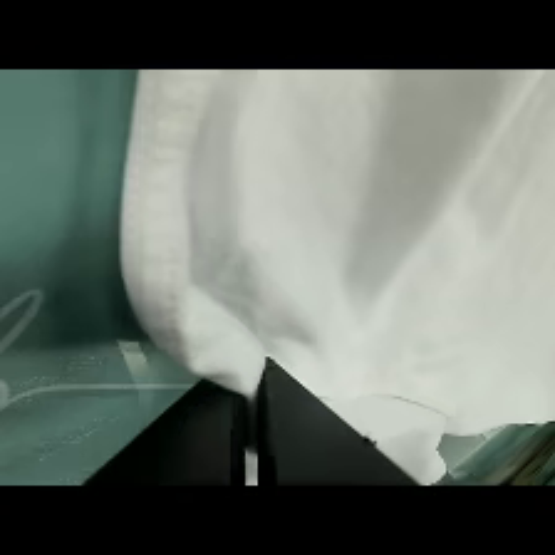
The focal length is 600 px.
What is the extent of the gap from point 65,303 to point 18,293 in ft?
0.035

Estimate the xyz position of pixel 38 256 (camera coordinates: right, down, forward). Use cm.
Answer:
(-4.4, -0.6, 12.0)

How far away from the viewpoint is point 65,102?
0.105 metres

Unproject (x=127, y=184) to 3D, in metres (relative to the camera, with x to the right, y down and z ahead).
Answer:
(-0.027, -0.021, 0.122)

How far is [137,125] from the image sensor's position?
0.116 meters

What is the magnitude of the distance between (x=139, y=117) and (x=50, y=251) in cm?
3.3

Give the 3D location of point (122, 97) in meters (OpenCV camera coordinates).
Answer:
(-0.025, -0.035, 0.111)

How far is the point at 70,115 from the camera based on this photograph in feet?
0.352

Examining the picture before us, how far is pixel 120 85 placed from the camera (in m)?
0.109

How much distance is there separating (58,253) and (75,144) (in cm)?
2.4

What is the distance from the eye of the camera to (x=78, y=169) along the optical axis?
0.114m

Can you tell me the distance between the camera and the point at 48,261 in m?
0.122

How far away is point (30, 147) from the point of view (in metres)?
0.107

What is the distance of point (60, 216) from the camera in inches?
4.65

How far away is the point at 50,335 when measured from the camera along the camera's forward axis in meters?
0.133
